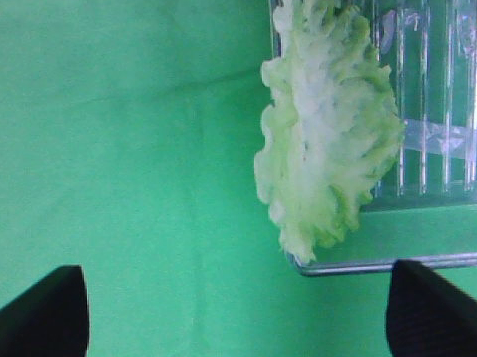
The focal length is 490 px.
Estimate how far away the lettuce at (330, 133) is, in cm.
22.3
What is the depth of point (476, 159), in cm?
24.6
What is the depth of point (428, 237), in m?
0.259
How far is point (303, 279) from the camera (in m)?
0.267
